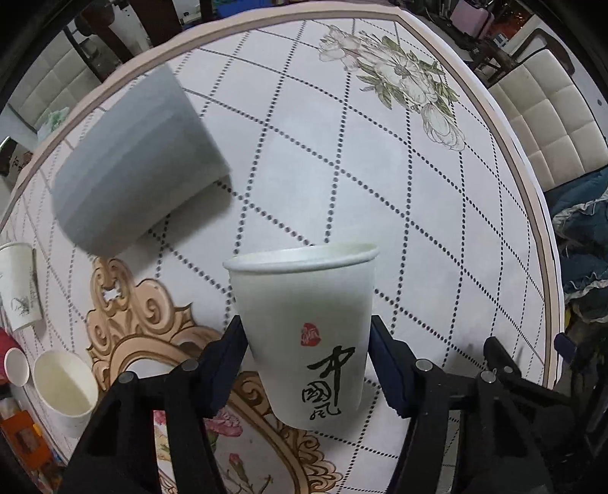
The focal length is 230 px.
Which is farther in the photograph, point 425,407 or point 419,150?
point 419,150

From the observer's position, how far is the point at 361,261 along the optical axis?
0.077 m

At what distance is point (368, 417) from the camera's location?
0.131 m

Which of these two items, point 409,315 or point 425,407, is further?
point 409,315

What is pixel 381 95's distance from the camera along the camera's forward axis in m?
0.144

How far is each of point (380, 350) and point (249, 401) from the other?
9.6 cm

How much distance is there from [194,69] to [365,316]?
227 mm

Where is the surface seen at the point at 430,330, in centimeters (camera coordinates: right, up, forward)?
(8.5, -5.2, 13.4)

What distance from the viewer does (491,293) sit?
5.44 inches

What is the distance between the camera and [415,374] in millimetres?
66

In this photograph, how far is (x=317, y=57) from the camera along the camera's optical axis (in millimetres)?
144

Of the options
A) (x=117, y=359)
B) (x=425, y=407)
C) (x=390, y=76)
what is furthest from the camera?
(x=390, y=76)

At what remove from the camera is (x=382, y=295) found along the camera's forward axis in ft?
0.441

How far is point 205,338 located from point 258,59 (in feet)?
0.705

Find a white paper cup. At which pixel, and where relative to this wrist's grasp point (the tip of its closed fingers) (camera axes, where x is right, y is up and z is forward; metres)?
(304, 331), offset (0.000, 0.008, -0.053)

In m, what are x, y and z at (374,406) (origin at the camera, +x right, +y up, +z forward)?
(0.048, -0.106, 0.130)

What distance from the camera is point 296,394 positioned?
0.278ft

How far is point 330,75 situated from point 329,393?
0.207m

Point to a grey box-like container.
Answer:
(133,160)
